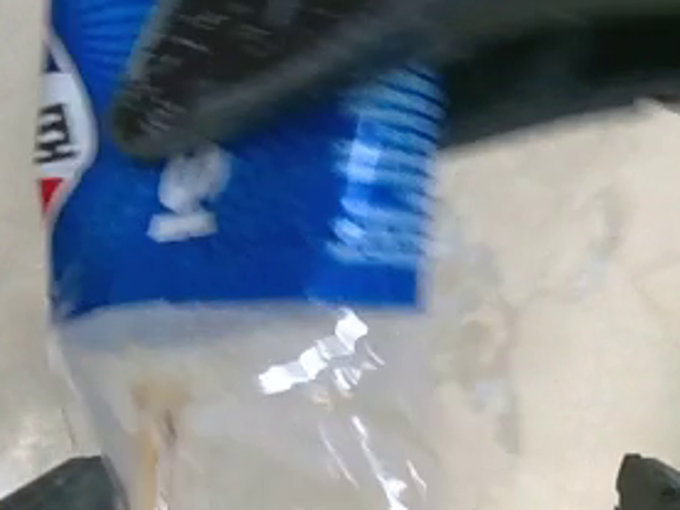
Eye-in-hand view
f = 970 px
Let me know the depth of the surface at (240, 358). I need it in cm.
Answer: Roughly 13.9 cm.
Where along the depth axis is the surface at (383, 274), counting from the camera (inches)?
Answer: 5.6 in from the camera.
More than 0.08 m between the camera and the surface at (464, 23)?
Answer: yes
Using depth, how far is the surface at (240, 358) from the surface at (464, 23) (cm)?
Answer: They're about 5.5 cm apart.
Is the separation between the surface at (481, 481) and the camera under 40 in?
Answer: yes
